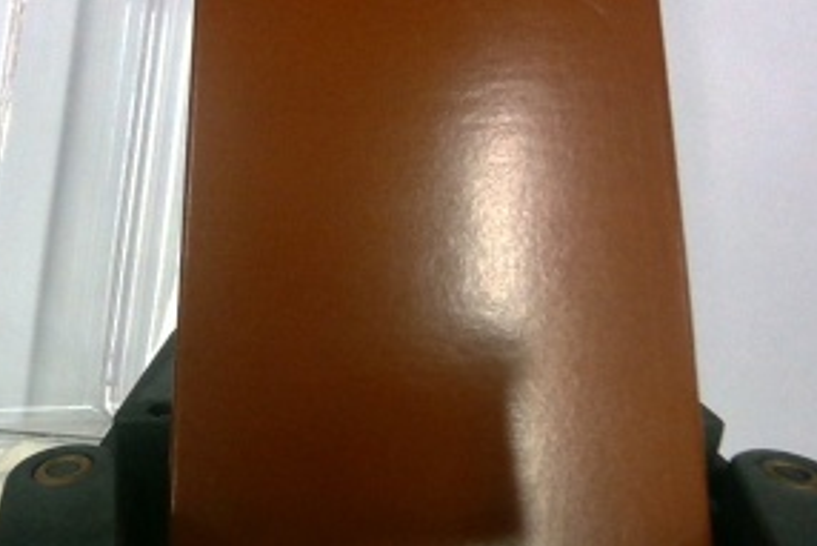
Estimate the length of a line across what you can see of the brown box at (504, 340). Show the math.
Actual span ≈ 5.9 cm
Endpoints: (181, 340), (692, 340)
Span in the image = 692 − 181 = 511 px
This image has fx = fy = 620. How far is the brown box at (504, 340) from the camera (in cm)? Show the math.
Distance from the camera = focal length × actual span / span in the image = 620 × 5.9 / 511 = 7.2 cm
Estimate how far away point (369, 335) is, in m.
0.070
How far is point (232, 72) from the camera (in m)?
0.074
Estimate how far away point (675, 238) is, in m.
0.071
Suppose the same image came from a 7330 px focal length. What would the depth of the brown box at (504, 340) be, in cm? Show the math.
Distance from the camera = focal length × actual span / span in the image = 7330 × 5.9 / 511 = 84.6 cm
